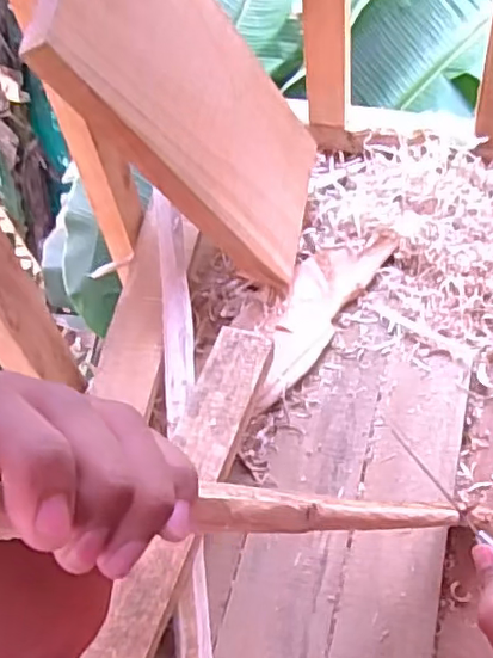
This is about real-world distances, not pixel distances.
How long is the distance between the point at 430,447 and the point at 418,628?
175 millimetres

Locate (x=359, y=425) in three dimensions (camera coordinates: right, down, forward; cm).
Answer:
(11.1, 9.4, 67.4)

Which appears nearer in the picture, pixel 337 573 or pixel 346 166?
pixel 337 573

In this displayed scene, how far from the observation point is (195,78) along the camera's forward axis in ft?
2.24

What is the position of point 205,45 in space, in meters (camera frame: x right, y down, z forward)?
(-0.035, -0.259, 0.703)

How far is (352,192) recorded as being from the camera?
83.2cm

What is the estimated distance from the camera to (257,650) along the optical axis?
0.55 metres

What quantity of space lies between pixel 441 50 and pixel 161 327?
4.082 feet

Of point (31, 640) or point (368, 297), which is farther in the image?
point (368, 297)

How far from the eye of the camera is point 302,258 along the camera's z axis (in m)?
0.80

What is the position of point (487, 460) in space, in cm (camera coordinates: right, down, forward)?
(22.6, 12.2, 63.4)

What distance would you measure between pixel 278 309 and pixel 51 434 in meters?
0.59

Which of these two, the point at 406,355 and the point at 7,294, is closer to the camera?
the point at 7,294

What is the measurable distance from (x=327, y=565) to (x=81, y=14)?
0.47 meters

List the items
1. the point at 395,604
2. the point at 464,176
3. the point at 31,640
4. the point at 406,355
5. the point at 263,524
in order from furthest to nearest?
1. the point at 464,176
2. the point at 406,355
3. the point at 395,604
4. the point at 263,524
5. the point at 31,640

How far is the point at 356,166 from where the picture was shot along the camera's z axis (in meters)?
0.87

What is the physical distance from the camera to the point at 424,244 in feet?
2.51

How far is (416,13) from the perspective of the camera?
165.3cm

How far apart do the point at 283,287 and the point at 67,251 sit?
49.16 inches

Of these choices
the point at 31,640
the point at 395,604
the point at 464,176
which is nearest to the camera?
the point at 31,640

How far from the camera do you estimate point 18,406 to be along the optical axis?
0.594ft

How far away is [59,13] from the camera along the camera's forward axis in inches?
21.74

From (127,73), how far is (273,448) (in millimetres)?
341
